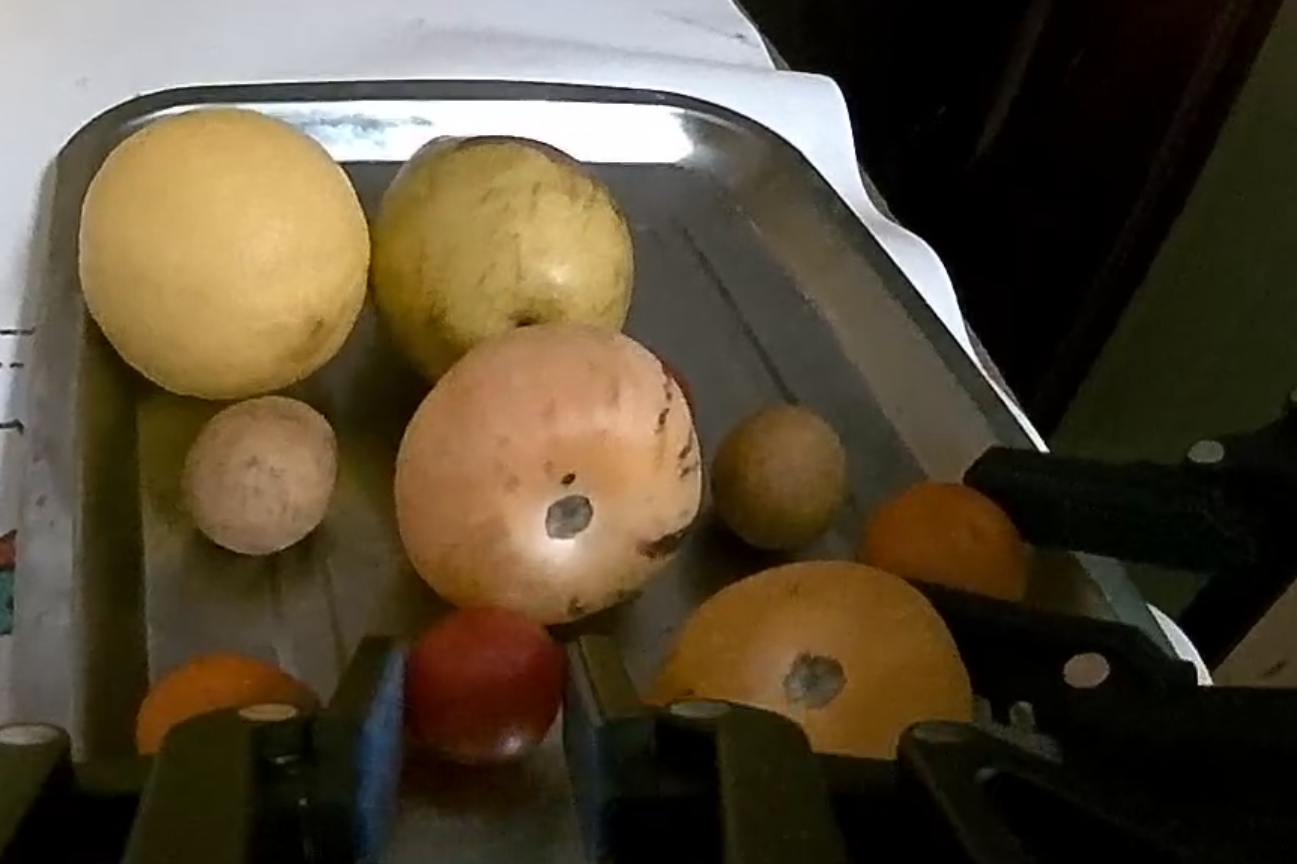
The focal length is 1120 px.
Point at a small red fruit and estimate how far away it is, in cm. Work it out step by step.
Position in the image: (481, 682)
Edge pixels: (484, 607), (484, 767)
Apparent size = 767 − 607 = 160 px
Real size ≈ 2.3 cm
Distance = focal length × real size ÷ apparent size = 1120 × 2.3 ÷ 160 = 16.1 cm
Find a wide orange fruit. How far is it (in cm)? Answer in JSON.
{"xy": [816, 655], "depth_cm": 14.7}
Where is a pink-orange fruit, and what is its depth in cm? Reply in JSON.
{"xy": [549, 472], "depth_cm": 16.8}
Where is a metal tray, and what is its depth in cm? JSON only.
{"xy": [117, 435], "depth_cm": 19.9}
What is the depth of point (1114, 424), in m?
0.816
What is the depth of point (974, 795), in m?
0.082
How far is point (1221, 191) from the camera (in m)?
0.683
